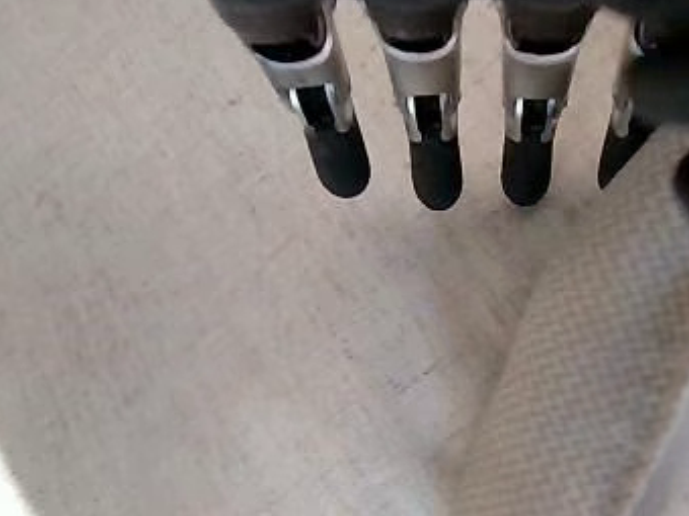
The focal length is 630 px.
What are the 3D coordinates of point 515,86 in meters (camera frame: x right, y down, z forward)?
(0.045, -0.045, 0.170)

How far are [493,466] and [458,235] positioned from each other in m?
0.093

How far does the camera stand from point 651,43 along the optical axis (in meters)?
0.063

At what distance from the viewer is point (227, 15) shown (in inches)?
4.08

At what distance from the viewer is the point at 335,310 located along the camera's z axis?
9.34 inches

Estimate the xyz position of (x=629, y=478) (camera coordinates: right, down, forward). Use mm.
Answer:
(66, 51, 135)

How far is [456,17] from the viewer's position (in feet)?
0.484

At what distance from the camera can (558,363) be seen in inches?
6.02

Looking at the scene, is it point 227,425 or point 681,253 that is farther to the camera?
point 227,425

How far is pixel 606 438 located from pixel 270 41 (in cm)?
11.1

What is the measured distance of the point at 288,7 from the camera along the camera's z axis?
0.335ft

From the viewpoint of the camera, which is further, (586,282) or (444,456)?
(444,456)

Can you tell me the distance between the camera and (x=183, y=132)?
0.277 metres

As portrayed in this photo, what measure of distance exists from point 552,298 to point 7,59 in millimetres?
259

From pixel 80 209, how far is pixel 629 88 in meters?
0.252

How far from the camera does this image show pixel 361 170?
0.601ft

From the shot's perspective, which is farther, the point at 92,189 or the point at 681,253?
the point at 92,189
